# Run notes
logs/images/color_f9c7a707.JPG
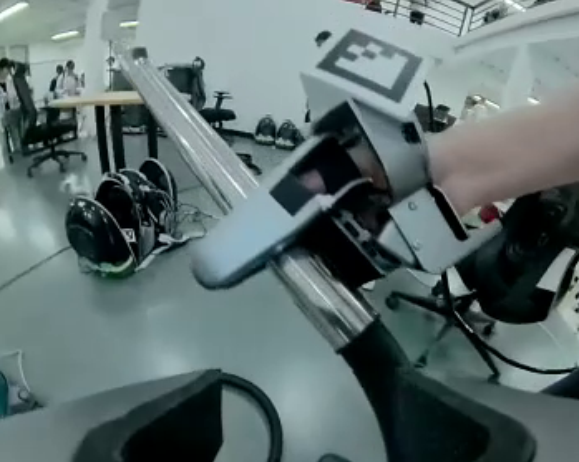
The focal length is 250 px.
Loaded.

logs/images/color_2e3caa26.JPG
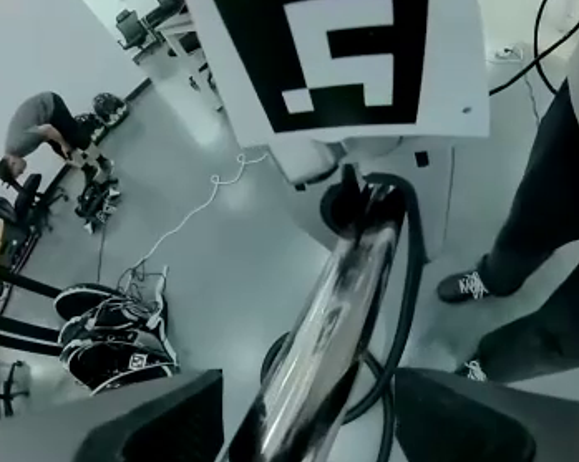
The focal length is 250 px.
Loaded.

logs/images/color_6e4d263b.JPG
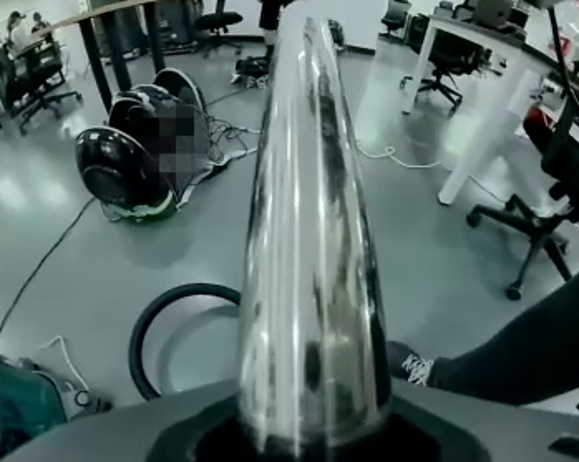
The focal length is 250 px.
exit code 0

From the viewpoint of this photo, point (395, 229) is 98.7cm away.
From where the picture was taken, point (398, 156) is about 135.1cm away.
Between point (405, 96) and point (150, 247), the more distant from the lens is point (405, 96).
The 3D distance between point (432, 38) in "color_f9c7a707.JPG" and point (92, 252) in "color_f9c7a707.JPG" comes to 628.6cm.
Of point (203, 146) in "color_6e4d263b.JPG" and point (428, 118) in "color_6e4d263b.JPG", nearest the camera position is point (203, 146) in "color_6e4d263b.JPG".
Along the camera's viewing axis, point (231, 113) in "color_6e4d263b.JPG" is 160.1cm out.
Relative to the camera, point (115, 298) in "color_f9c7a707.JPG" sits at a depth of 101.7cm.
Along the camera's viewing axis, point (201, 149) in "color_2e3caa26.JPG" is 170.1cm out.
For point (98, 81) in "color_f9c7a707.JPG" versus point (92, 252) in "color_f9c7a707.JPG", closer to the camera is point (92, 252) in "color_f9c7a707.JPG".
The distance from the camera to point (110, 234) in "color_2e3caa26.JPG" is 169.5cm.
